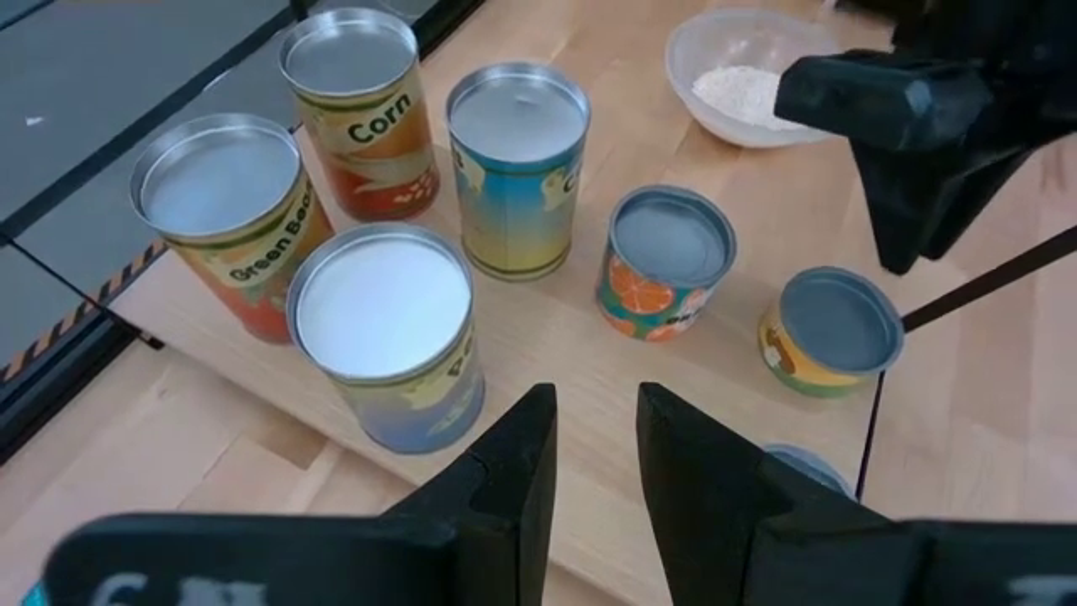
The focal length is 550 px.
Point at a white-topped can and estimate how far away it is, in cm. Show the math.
Location: (379, 295)
Endpoints: (336, 385), (469, 278)
Span in the image = √((469 − 336)² + (385 − 278)²) = 171 px
Actual span ≈ 6.2 cm
Depth = focal length × actual span / span in the image = 550 × 6.2 / 171 = 19.9 cm
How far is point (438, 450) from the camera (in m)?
0.274
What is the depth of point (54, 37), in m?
1.816
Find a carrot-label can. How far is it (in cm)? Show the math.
Location: (832, 334)
Endpoints: (782, 381), (876, 287)
Span in the image = √((876 − 782)² + (381 − 287)²) = 133 px
Actual span ≈ 7.2 cm
Depth = focal length × actual span / span in the image = 550 × 7.2 / 133 = 29.8 cm
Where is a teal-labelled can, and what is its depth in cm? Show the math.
Location: (670, 249)
Endpoints: (651, 341), (683, 189)
Span in the image = √((683 − 651)² + (341 − 189)²) = 155 px
Actual span ≈ 8.6 cm
Depth = focal length × actual span / span in the image = 550 × 8.6 / 155 = 30.5 cm
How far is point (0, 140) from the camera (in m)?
1.574
